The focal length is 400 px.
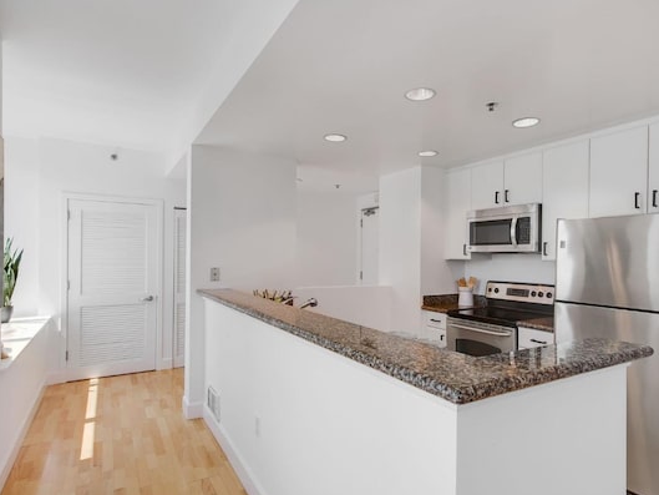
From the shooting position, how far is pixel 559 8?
1.41 metres

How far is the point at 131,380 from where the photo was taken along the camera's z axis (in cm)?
438

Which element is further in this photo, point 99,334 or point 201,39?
point 99,334

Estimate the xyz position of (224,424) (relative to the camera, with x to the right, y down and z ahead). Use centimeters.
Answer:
(-71, 121, 278)

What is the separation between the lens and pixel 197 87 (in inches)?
115

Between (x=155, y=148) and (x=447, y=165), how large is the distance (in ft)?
10.5

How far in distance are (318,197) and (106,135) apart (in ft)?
9.64

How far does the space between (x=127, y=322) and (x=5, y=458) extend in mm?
2179

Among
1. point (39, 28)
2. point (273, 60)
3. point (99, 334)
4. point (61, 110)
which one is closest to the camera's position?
point (273, 60)

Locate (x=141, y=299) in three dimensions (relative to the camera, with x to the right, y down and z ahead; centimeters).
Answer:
(-211, 59, 467)

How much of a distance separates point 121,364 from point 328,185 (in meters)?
3.24

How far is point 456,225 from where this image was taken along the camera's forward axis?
153 inches

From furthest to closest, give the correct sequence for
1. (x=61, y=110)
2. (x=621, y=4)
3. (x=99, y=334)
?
(x=99, y=334) > (x=61, y=110) > (x=621, y=4)

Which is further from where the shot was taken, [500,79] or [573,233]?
[573,233]

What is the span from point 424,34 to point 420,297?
2656mm

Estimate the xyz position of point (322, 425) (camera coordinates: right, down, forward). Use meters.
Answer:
(-0.03, 0.66, 1.50)

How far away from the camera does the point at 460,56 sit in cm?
178

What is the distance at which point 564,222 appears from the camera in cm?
257

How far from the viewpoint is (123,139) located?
4282 millimetres

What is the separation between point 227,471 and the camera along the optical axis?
8.23 feet

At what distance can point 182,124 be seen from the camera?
3623mm

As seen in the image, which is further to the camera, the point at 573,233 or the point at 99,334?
the point at 99,334

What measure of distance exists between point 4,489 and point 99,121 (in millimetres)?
2825
